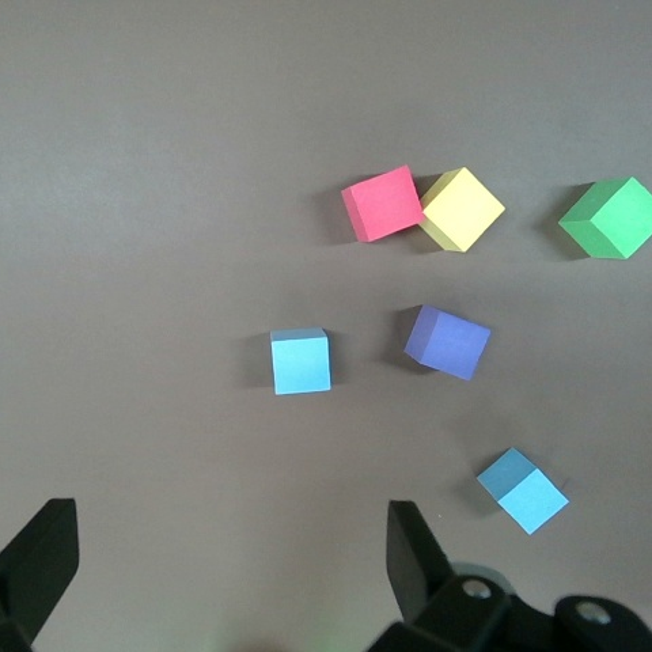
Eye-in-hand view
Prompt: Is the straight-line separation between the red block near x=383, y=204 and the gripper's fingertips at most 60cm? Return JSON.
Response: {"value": true}

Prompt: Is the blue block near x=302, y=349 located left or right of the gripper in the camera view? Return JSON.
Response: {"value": "right"}

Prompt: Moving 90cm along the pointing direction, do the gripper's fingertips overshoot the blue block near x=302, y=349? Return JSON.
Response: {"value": true}

